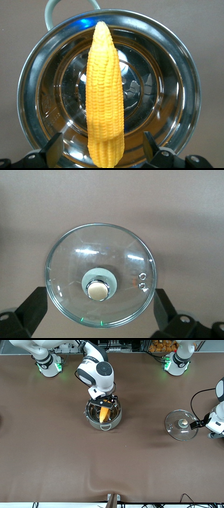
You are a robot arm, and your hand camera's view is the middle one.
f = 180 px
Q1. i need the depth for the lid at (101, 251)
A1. 38.4 centimetres

